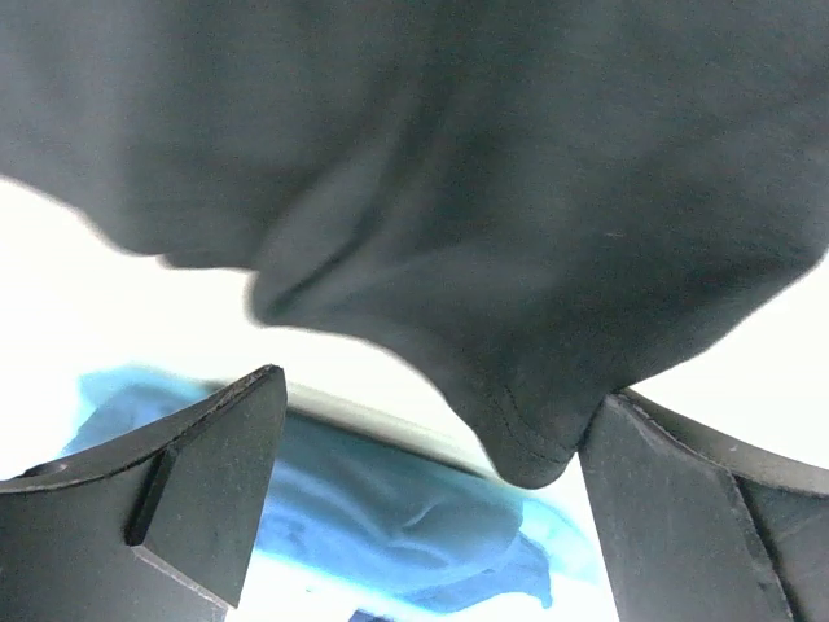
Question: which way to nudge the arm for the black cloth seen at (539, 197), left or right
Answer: right

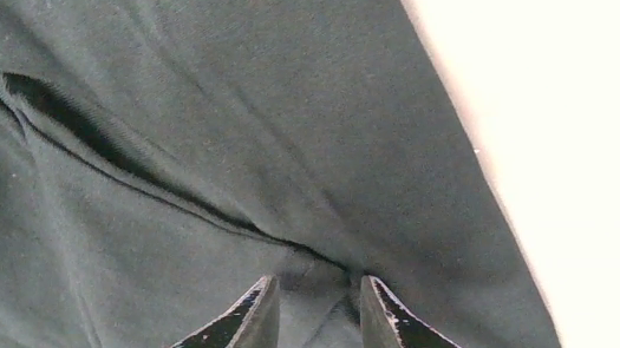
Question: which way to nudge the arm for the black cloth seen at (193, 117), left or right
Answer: left

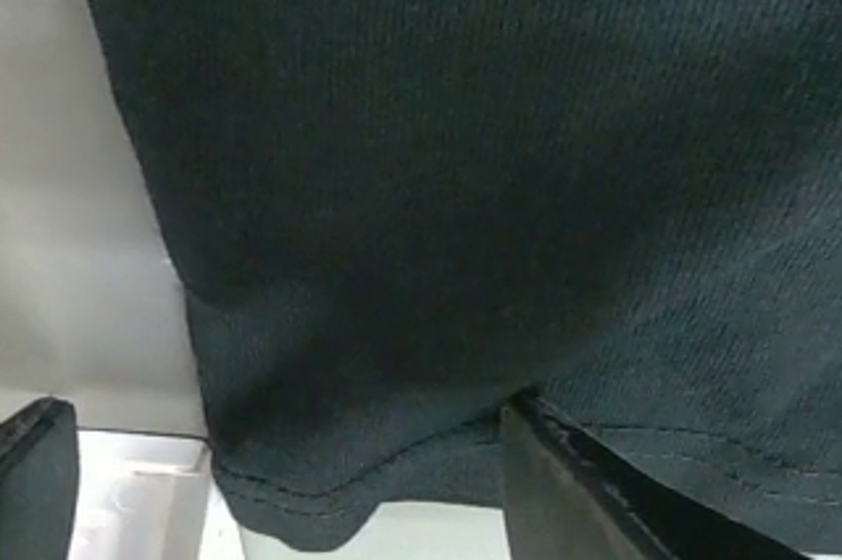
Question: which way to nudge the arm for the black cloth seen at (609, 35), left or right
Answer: right

